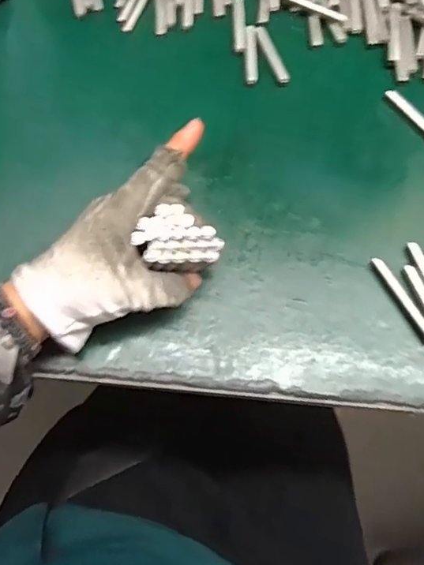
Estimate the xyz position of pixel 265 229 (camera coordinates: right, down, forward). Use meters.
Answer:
(0.036, -0.039, 0.370)

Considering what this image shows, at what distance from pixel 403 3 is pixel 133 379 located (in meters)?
0.367

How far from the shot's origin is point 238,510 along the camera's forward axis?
51.1cm

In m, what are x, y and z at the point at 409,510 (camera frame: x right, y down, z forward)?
(0.322, 0.369, 1.033)

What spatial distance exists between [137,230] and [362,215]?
0.167m

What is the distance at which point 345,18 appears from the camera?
42.4 centimetres

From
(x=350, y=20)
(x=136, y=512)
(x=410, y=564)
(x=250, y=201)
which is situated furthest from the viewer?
(x=410, y=564)

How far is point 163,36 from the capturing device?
1.350 ft

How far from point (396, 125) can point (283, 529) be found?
0.357 metres

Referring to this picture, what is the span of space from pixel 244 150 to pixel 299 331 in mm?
136

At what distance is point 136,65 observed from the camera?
0.405 meters

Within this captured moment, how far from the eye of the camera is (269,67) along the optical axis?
1.337 feet

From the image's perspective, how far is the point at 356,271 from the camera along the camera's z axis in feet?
1.208

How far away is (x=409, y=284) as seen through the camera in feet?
1.194

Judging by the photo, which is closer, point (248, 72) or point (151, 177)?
point (151, 177)

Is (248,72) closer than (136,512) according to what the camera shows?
Yes

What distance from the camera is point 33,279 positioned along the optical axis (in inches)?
11.52

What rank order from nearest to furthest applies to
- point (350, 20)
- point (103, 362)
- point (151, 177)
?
point (151, 177), point (103, 362), point (350, 20)

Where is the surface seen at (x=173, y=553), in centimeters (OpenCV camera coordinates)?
(-3.2, 19.4, 43.3)

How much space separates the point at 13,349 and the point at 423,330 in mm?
247

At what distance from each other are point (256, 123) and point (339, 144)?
0.064m

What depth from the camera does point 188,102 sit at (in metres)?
0.399

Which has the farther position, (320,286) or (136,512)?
(136,512)
